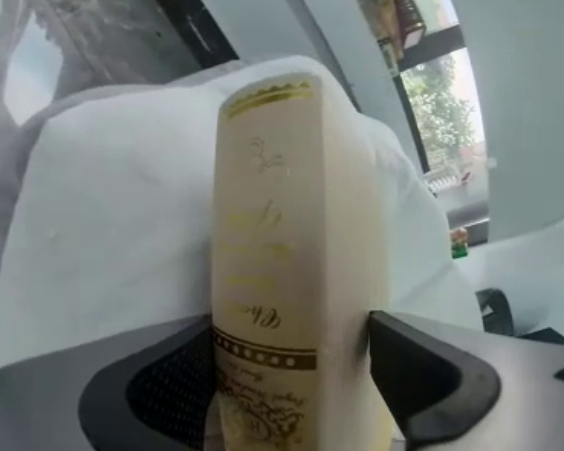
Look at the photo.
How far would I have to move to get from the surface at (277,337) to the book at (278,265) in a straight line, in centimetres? roughly 2.2 cm
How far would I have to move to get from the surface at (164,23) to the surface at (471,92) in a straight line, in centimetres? roughly 93.5 cm
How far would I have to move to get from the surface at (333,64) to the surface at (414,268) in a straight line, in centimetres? roughly 47.0 cm
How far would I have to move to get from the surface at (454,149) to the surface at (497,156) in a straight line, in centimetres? roughly 17.9 cm
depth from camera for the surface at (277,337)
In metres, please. roughly 0.066 m
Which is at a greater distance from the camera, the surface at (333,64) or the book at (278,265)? the surface at (333,64)
